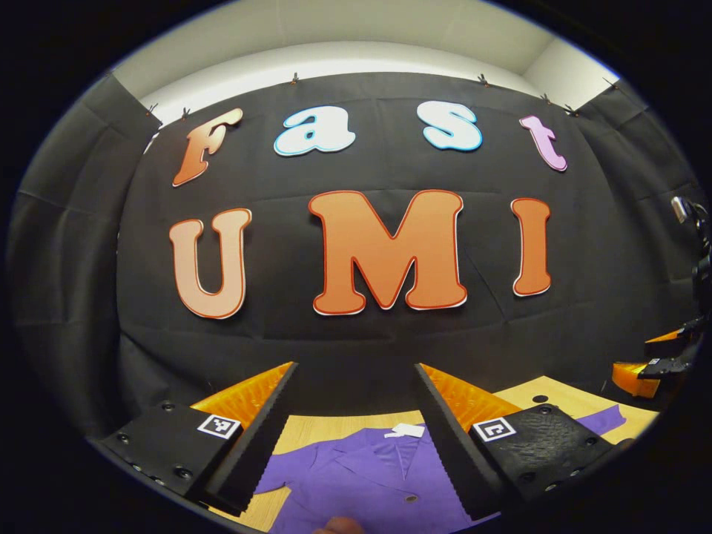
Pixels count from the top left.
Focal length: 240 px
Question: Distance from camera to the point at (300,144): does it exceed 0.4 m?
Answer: Yes.

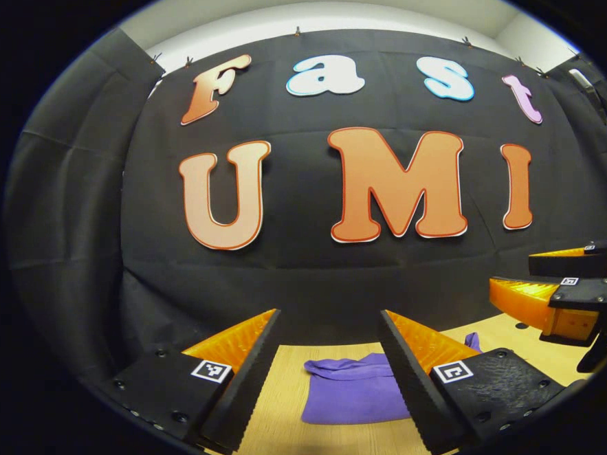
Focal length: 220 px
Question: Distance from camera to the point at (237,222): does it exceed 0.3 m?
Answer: Yes.

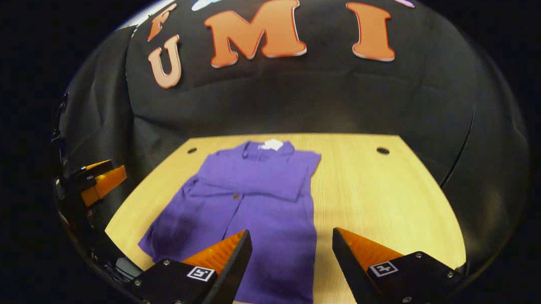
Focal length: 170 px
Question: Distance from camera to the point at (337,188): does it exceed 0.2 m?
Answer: Yes.

